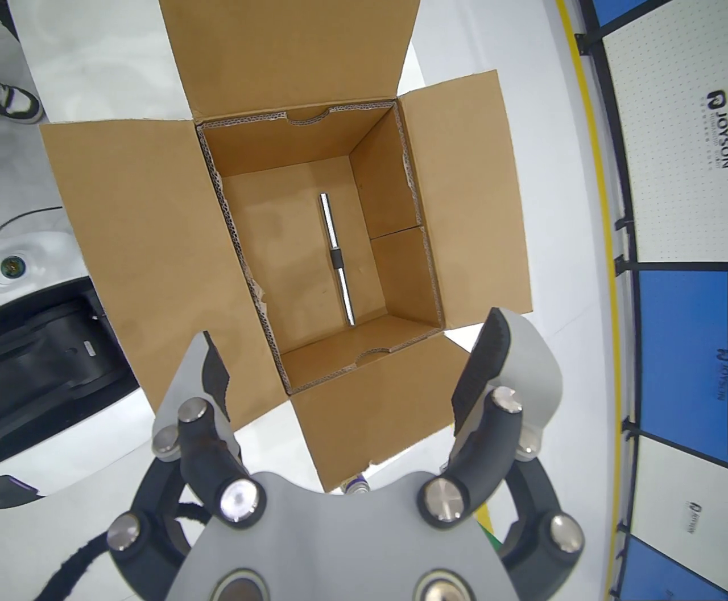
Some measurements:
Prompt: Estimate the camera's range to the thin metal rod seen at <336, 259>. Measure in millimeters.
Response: 465 millimeters

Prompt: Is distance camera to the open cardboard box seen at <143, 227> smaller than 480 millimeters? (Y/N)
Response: Y

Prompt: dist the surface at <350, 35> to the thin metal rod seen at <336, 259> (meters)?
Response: 0.290 meters

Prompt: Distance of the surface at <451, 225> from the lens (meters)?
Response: 0.358 meters

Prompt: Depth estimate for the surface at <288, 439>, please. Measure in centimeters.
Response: 49.0 centimeters

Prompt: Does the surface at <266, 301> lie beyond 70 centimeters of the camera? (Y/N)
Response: N

